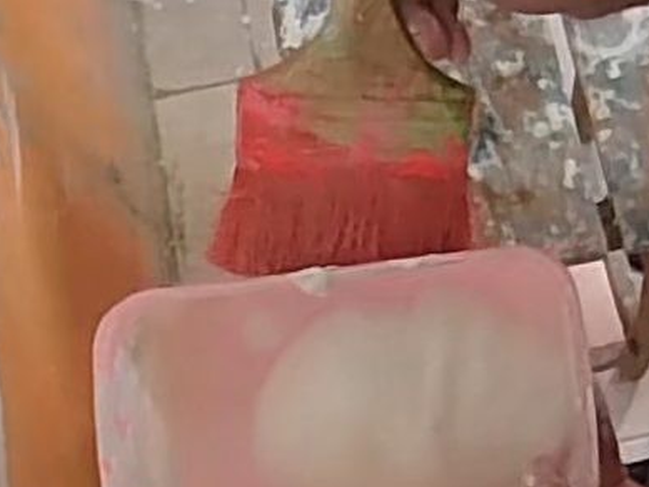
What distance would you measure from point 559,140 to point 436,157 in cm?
34.6

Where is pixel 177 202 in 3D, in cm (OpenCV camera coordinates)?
(-20.5, -5.8, 154.9)

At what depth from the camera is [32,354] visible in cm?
95.5

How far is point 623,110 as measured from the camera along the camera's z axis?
0.743 meters

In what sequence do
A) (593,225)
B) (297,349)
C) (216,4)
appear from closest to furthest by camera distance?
(297,349), (593,225), (216,4)

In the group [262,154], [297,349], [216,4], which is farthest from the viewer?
[216,4]

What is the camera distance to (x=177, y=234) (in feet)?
5.023

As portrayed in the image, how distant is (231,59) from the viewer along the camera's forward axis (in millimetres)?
1602

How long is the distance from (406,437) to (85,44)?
0.965 metres

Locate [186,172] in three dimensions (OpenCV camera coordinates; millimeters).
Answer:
(-193, -100, 1538)

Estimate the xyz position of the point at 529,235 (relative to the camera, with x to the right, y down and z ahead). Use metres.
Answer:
(0.141, -0.005, 0.732)

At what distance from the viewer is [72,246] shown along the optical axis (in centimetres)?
115.1

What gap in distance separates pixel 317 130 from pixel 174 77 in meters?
1.224

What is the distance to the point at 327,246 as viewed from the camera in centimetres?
42.3

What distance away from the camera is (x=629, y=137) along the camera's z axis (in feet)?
2.444

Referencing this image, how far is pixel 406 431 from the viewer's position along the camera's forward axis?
46.9 centimetres

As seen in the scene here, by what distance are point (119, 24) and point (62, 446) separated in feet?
2.795

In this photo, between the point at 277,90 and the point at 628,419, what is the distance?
110.5cm

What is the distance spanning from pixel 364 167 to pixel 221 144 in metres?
1.129

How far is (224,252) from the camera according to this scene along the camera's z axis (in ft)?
1.393

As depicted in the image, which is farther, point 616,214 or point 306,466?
point 616,214

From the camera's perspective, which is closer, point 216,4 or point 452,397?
point 452,397

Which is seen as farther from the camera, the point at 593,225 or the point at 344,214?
the point at 593,225
